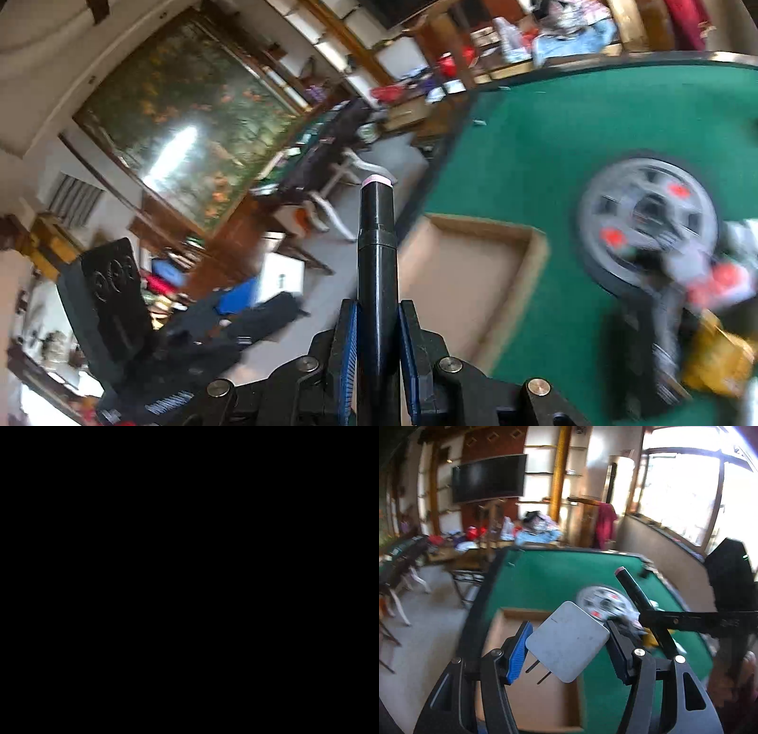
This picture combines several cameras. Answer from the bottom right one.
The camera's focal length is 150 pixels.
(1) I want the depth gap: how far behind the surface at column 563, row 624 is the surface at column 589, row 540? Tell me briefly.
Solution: I'd say 133 centimetres.
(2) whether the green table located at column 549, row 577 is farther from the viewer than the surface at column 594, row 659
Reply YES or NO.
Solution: YES
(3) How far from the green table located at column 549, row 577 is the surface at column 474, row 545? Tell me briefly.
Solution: Roughly 156 centimetres in a straight line.
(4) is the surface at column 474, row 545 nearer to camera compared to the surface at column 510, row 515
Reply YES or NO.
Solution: YES
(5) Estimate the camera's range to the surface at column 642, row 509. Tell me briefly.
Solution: 173 centimetres, roughly.
